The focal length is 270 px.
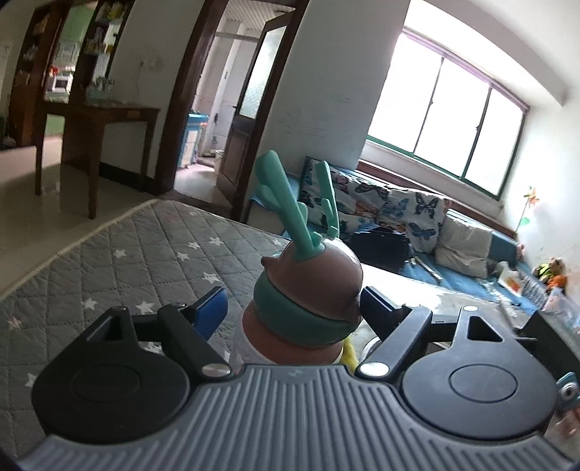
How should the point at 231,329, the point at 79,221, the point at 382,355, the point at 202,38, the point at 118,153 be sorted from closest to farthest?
the point at 382,355 → the point at 231,329 → the point at 79,221 → the point at 202,38 → the point at 118,153

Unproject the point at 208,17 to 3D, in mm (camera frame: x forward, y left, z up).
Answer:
(1639, 716, 1725)

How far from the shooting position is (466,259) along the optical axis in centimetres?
182.0

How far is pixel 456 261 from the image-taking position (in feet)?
5.912

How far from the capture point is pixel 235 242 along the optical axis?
52.4 centimetres

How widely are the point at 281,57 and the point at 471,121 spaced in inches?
85.54

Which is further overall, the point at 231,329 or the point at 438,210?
the point at 438,210

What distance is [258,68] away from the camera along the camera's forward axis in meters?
2.338

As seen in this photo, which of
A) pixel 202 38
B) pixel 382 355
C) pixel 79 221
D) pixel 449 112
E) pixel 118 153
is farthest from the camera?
pixel 449 112

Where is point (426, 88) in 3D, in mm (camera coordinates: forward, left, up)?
(2352, -1387, 1474)

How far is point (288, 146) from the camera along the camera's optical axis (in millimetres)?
1998

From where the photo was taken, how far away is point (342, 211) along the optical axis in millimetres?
1853

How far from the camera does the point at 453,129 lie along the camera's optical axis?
2.459 m

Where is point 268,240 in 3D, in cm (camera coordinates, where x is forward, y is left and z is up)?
(58.2, 5.9, -2.8)

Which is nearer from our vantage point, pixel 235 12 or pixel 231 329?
pixel 231 329

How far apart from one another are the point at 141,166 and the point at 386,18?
2389mm

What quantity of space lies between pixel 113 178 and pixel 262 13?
2695 millimetres

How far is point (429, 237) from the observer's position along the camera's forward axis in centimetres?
188.7

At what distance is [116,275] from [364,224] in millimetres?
1699

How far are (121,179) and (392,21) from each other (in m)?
2.714

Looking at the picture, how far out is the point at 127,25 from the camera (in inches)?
61.90

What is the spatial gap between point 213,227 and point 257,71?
7.813 feet
